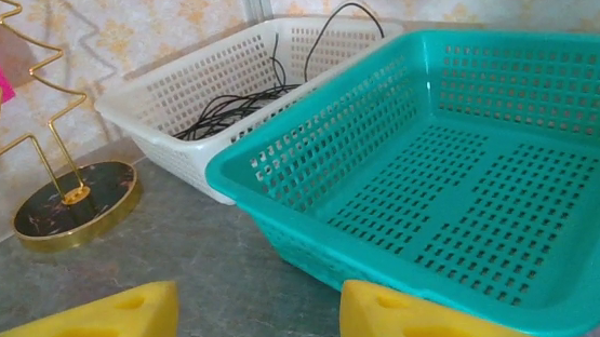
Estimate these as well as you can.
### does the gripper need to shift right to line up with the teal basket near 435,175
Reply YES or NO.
YES

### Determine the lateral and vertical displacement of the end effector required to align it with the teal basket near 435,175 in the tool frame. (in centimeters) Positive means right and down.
17.9, 14.4

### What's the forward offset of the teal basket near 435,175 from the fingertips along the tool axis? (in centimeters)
30.1

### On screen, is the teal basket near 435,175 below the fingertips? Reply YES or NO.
NO

